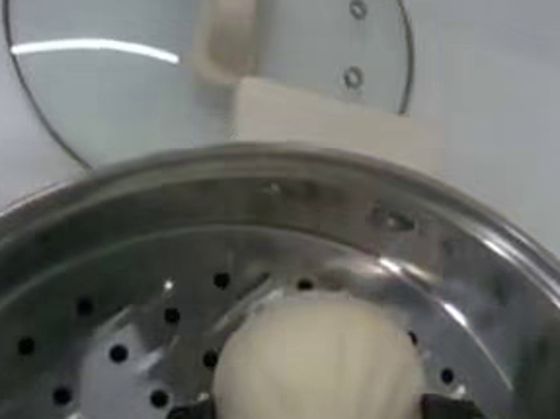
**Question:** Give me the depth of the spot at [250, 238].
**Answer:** 259 millimetres

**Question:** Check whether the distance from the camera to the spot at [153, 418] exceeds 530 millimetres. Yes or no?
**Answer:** No

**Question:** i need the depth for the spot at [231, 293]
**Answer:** 255 millimetres

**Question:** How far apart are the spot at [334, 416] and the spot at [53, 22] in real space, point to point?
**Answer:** 340 millimetres

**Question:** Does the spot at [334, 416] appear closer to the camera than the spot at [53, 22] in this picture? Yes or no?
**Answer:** Yes

